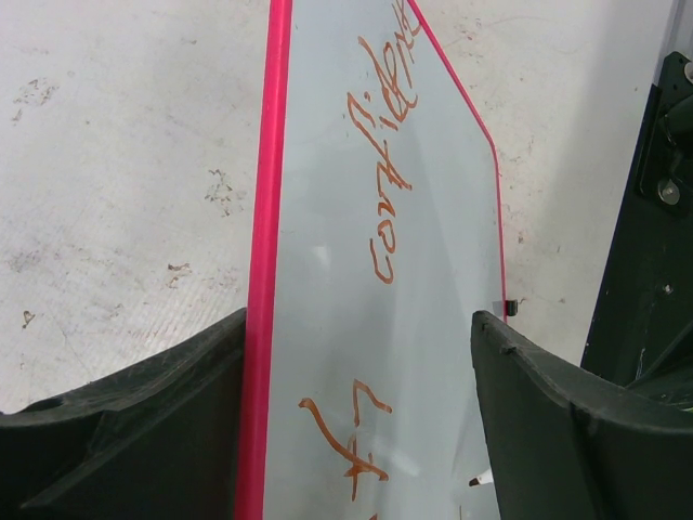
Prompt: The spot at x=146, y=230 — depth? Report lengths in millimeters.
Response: That's 349 mm.

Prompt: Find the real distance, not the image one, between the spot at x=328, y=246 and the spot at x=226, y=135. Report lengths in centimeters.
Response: That's roughly 24.7 cm.

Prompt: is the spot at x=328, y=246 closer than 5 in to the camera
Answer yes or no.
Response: no

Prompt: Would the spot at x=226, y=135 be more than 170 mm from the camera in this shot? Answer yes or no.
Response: yes

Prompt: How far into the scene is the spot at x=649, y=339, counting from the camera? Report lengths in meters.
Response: The spot at x=649, y=339 sits about 0.438 m away.

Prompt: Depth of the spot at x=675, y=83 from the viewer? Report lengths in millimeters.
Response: 505 mm.

